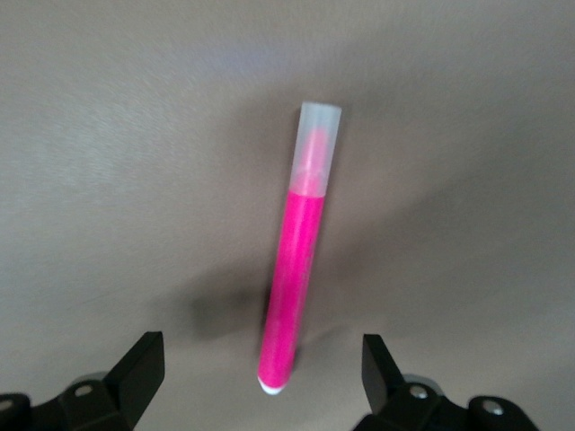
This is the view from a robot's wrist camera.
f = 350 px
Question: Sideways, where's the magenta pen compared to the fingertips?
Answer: Right: 1.4cm.

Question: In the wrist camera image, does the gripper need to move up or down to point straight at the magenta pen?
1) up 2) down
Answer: 1)

